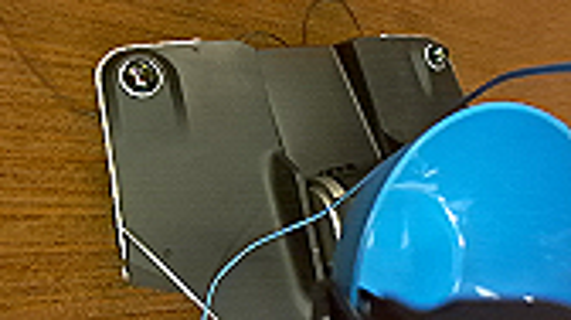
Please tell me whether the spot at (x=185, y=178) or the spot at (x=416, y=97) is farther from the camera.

The spot at (x=416, y=97)

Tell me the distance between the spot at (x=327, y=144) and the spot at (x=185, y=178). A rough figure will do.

239 mm

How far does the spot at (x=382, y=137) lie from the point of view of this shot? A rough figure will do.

533 mm

